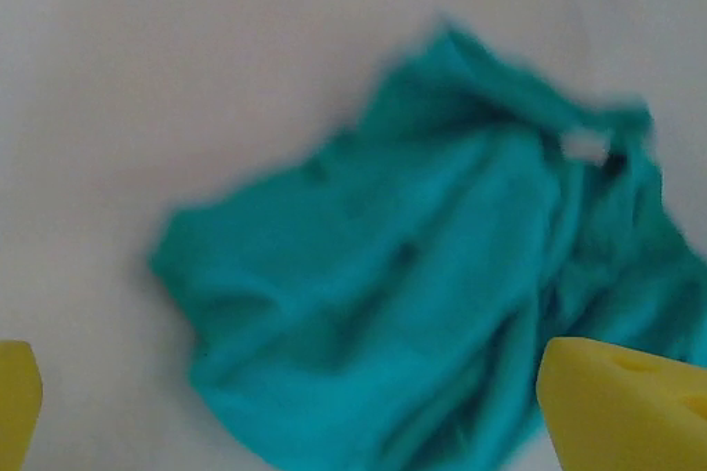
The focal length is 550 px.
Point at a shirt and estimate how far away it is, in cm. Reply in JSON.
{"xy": [431, 290], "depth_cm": 23.1}
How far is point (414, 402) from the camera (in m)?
0.23
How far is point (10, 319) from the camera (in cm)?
21.6
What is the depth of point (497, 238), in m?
0.25
